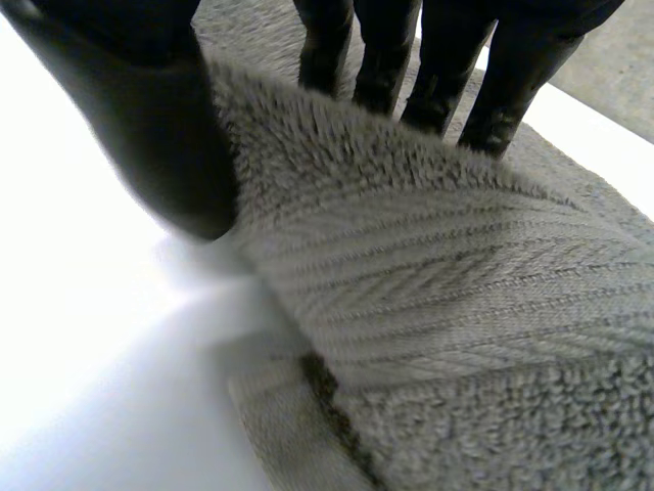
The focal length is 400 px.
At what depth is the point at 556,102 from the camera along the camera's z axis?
557mm

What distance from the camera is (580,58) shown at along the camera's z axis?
0.586m

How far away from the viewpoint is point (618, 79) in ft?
1.847

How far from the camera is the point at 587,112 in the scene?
56.5cm

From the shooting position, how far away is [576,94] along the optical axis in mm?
602

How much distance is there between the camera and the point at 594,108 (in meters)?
0.590

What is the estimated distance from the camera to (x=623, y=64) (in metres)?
0.555

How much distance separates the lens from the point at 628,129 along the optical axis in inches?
22.37

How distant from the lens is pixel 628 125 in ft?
1.866
